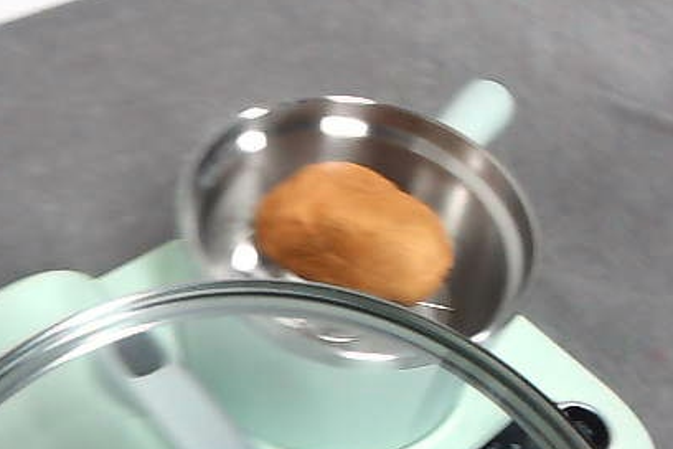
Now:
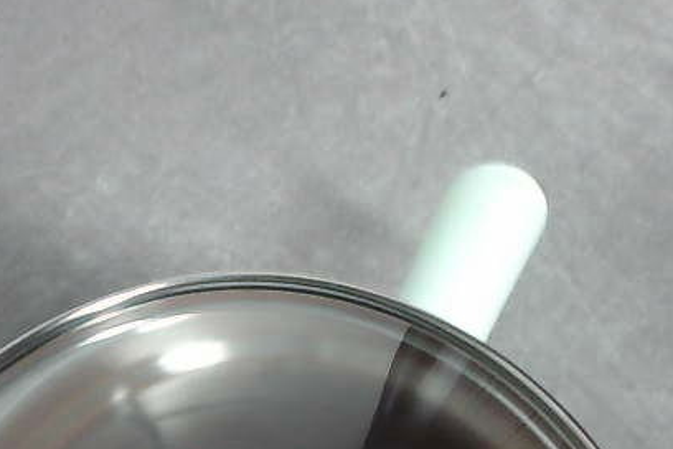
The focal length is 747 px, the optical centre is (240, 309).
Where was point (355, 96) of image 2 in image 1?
[406, 90]
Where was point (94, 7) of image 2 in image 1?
[241, 14]
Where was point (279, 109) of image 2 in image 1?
[355, 90]
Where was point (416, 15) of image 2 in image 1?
[453, 53]
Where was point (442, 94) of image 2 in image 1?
hidden
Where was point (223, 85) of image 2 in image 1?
[320, 70]
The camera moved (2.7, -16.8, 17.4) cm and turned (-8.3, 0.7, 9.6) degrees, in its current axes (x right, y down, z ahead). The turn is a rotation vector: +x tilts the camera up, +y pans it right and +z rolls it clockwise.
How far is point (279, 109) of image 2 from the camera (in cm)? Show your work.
Match in image 1: (355, 90)
Lens distortion: small
Corrected for the turn = (355, 90) rotated by (8.3, -0.7, -9.6) degrees = (302, -49)
Disparity in y = -49 - 109 = -158 px
Pixels from centre = -49 - 309 = -358 px
Depth = (focal length * move down - pixels from centre * move ahead) / disparity = (747 * (-16.8) - (-358) * 17.4) / (-158) = (-12549.6 - (-6229.2)) / (-158) = -6320.4 / (-158) = 40.0 cm
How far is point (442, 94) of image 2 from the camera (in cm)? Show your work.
Match in image 1: hidden, so can't triangulate
Estimated depth ~ 41.1 cm
